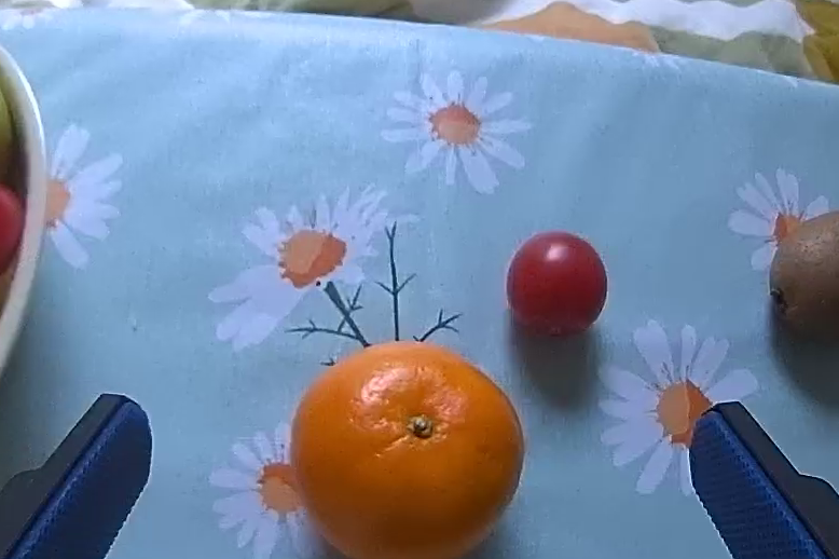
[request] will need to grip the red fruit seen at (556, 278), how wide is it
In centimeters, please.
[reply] around 3.0 centimeters
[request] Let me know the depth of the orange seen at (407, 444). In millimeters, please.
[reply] around 142 millimeters
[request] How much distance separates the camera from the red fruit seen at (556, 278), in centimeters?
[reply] around 19.4 centimeters
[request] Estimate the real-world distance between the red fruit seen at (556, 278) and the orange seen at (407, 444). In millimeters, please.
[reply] around 75 millimeters
